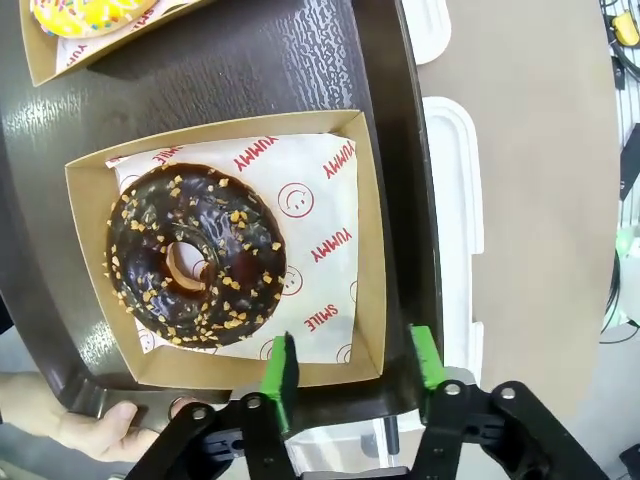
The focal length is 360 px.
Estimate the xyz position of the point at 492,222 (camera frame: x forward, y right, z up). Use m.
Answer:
(0.406, 0.211, 0.027)

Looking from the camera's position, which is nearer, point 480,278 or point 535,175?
point 535,175

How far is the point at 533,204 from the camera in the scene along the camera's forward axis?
0.40 m

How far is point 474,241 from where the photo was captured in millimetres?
388

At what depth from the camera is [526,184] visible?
388 mm

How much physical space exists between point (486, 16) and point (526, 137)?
15.0 cm

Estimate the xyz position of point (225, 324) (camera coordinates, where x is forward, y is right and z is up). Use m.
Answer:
(0.159, -0.043, -0.036)

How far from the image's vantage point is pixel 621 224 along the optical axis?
0.54 m

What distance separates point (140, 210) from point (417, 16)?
33.6 cm

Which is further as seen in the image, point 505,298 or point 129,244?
point 505,298

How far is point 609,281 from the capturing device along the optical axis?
0.43 meters

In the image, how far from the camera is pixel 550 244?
0.41 m

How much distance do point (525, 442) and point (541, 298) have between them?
0.45 m

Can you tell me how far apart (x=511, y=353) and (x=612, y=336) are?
1.452ft

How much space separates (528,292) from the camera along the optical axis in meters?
0.44

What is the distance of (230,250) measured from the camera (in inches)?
5.93

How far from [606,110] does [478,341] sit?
1.181 feet

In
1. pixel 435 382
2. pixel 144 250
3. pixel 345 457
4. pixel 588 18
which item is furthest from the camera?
pixel 345 457

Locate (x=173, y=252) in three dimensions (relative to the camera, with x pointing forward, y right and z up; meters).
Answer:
(0.155, -0.066, -0.004)

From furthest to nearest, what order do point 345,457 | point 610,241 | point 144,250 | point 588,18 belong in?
point 345,457 > point 610,241 > point 588,18 > point 144,250

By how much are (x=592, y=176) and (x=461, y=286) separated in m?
0.24

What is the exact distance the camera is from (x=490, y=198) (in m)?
0.40
